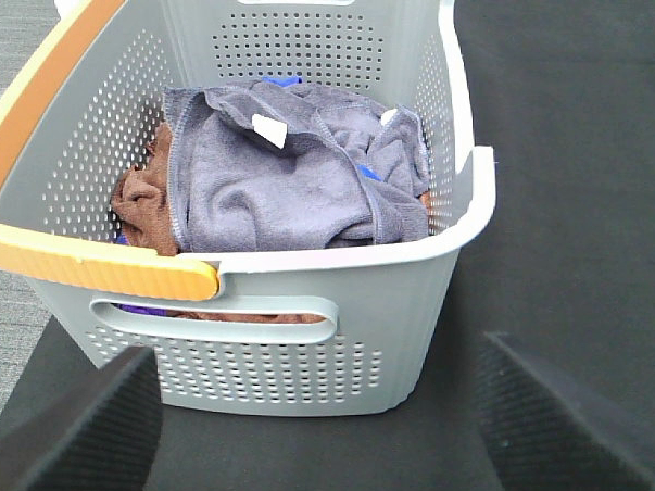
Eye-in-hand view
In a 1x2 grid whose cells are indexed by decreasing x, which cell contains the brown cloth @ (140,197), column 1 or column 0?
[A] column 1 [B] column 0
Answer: [A] column 1
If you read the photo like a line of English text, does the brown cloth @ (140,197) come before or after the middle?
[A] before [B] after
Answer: [A] before
